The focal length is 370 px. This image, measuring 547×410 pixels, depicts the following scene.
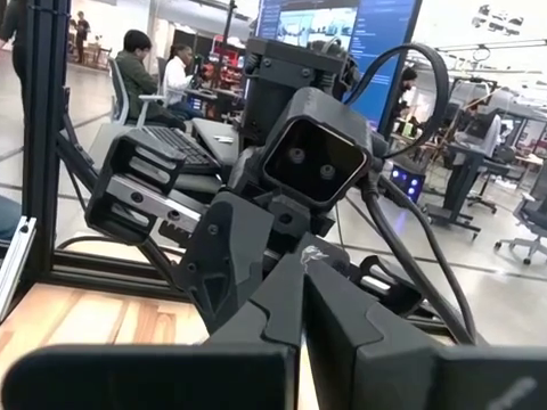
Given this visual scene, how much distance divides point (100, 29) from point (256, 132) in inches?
194.79

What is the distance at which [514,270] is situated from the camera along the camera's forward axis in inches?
150.64

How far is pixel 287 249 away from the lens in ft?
0.67

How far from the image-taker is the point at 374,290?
8.41 inches

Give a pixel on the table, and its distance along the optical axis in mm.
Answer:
(117, 324), 512 mm

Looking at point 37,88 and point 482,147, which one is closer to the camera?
point 37,88

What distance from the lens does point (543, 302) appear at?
3.24m

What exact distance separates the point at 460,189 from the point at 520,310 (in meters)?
1.89

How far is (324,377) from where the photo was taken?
7.7cm

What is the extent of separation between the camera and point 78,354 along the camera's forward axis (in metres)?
0.04

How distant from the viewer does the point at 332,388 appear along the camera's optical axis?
0.236 ft

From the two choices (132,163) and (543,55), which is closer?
(132,163)

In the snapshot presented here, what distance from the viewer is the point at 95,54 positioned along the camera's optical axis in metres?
4.33

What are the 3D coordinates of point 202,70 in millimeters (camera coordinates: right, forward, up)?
(-780, 4019, 1477)

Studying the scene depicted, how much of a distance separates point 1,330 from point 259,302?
0.52 m

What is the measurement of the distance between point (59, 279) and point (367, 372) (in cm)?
61.1

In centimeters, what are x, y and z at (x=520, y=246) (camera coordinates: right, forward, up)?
(304.4, 459.3, -51.3)

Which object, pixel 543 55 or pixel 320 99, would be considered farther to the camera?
pixel 543 55
